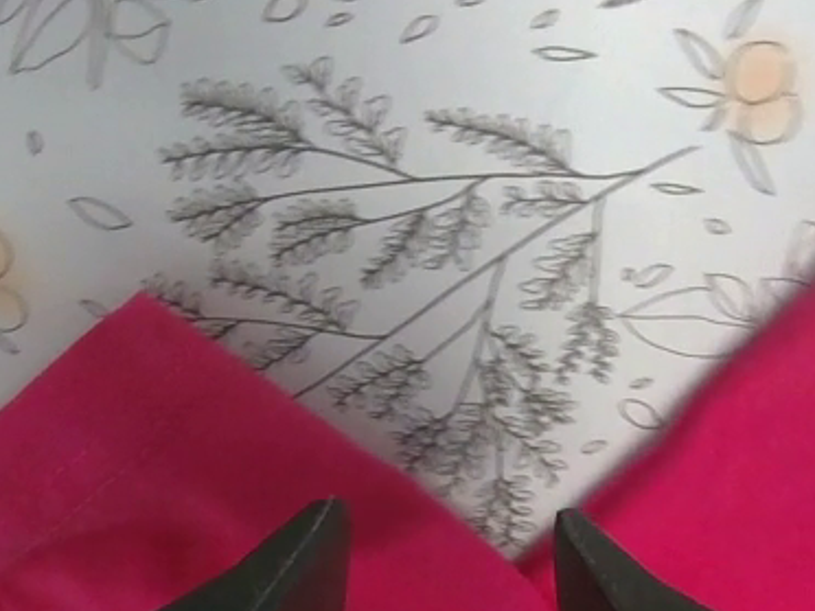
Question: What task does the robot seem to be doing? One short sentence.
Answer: It seems to be handling or folding a piece of cloth.

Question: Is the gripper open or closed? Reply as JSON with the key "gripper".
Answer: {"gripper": "open"}

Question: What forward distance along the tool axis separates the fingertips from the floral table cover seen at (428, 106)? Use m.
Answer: 0.050 metres

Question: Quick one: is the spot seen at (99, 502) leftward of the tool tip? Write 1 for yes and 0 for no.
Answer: 1

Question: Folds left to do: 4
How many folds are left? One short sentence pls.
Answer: There are 4 folds left to do.

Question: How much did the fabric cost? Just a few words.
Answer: Can't tell from the photo.

